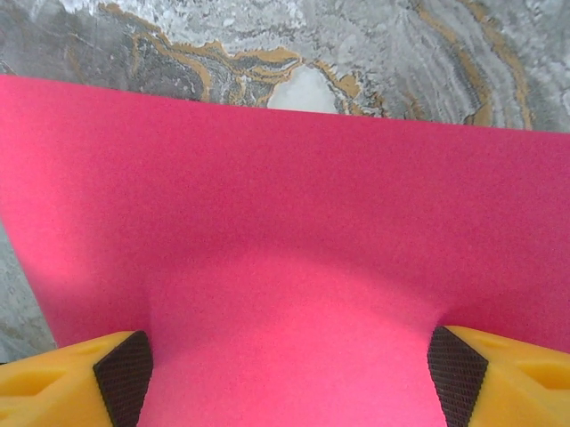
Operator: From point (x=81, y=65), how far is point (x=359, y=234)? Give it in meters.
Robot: Approximately 0.10 m.
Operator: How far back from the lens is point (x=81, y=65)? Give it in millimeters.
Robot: Approximately 108 mm.
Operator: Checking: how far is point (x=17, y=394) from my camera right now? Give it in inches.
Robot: Approximately 3 in.
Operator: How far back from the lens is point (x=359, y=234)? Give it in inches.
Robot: Approximately 4 in.
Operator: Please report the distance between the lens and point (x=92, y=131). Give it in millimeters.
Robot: Approximately 95 mm.
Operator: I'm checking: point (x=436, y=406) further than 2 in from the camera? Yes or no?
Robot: Yes.
